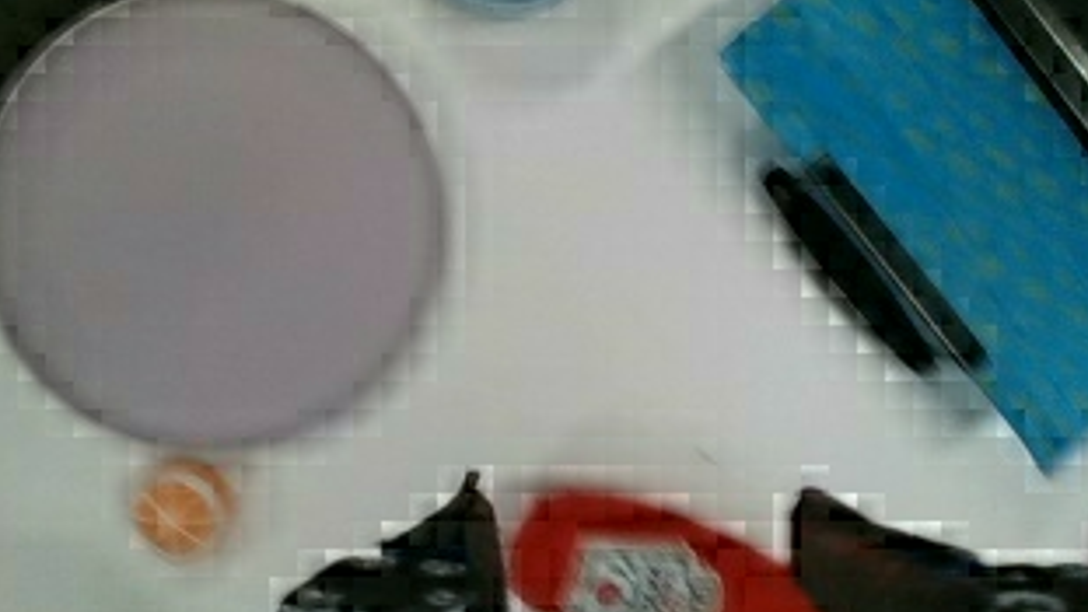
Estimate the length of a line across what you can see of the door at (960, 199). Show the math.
Actual size ≈ 9.7 cm
Edges: (903, 244), (1063, 120)
Size in pixels = √((1063 − 903)² + (244 − 120)²) = 202 px
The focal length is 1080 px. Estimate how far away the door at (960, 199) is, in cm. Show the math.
Depth = focal length × actual size / size in pixels = 1080 × 9.7 / 202 = 51.9 cm
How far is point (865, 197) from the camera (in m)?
0.52
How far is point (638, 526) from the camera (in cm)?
55.2
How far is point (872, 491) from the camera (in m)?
0.56
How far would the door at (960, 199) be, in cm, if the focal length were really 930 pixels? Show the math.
Depth = focal length × actual size / size in pixels = 930 × 9.7 / 202 = 44.7 cm
